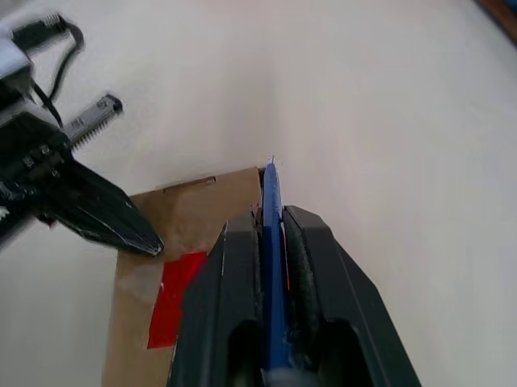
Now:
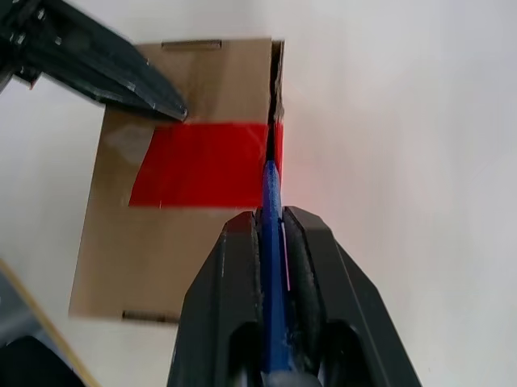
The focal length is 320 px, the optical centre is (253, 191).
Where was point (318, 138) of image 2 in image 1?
hidden
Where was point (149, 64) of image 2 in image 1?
[151, 204]
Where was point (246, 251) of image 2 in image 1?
on the gripper
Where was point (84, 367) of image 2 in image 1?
out of view
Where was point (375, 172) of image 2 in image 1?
hidden
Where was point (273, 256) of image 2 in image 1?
on the gripper
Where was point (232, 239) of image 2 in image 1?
on the gripper
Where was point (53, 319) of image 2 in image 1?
out of view
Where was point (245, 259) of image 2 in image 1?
on the gripper
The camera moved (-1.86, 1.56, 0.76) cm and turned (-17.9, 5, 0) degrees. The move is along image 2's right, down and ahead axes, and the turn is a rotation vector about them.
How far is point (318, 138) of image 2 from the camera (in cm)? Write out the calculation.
In image 1: hidden, so can't triangulate
Estimated depth ≈ 21.4 cm
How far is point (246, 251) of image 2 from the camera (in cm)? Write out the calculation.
In image 1: it moves with the camera, so can't triangulate
Estimated depth ≈ 7.0 cm
